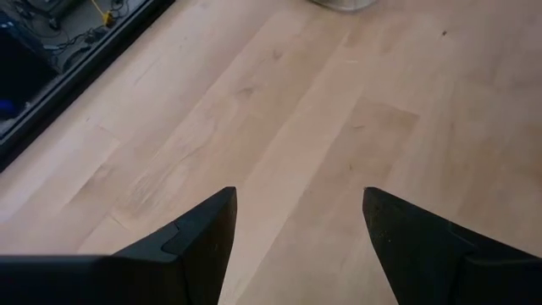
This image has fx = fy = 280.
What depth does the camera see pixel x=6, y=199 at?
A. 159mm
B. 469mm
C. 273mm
C. 273mm
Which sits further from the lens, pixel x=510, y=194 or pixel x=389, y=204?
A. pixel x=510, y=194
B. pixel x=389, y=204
A. pixel x=510, y=194
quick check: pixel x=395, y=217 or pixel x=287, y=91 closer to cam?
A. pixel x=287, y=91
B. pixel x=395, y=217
B. pixel x=395, y=217
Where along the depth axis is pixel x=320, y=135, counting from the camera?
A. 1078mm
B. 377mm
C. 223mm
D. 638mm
C. 223mm
